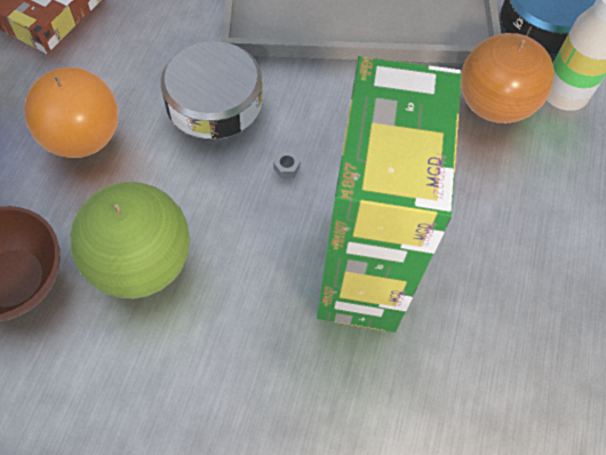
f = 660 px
**Say the depth of the nut at pixel (284, 170). (Unit: inches)**
21.0 inches.

**Say the depth of the can at pixel (547, 4). (Unit: inches)**
23.4 inches.

**Say the depth of the box at pixel (390, 191). (Unit: inches)**
13.1 inches.

**Say the depth of the bottle at pixel (593, 46). (Unit: inches)**
20.4 inches.

**Say the depth of the spot at (183, 66). (Unit: inches)**
21.6 inches.

**Say the depth of the spot at (331, 135). (Unit: inches)**
22.2 inches.

**Can you tell if the spot at (86, 94) is closer to the camera than the spot at (0, 69)? Answer yes or no.**
Yes.

**How far into the scene is the spot at (165, 184), counting from the camera? (Unit: inches)**
21.1 inches.

